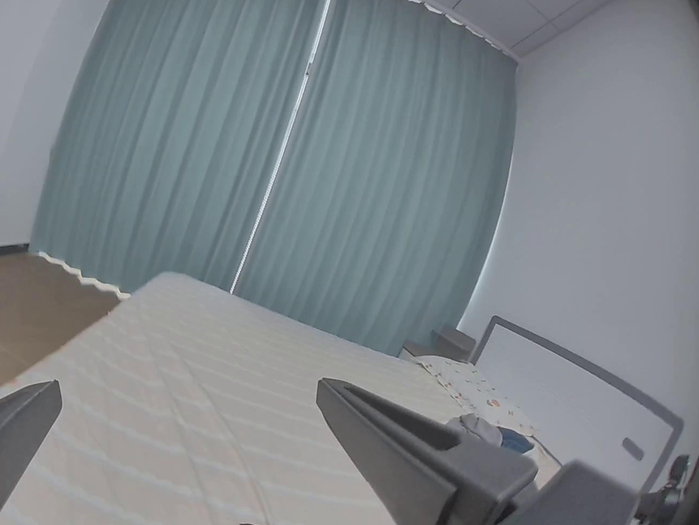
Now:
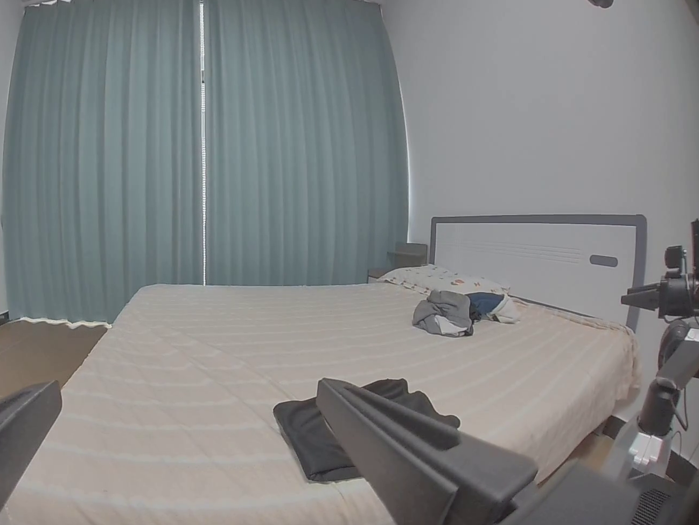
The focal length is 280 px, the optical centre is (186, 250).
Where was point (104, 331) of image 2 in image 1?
[112, 303]
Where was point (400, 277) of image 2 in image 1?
[436, 367]
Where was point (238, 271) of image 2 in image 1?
[272, 290]
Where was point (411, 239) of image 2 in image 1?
[462, 326]
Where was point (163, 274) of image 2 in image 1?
[195, 263]
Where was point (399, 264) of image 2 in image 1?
[440, 351]
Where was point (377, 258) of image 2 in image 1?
[419, 333]
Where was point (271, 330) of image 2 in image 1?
[281, 391]
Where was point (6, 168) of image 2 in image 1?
[73, 100]
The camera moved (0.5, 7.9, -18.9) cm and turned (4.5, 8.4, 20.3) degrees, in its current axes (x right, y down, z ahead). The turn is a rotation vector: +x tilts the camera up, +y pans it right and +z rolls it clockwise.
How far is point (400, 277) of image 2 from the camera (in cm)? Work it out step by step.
In image 1: (436, 367)
Lens distortion: too large to triangulate
Depth by eye ≈ 151.0 cm
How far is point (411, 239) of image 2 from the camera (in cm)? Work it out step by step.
In image 1: (462, 326)
Lens distortion: too large to triangulate
Depth by eye ≈ 188.5 cm
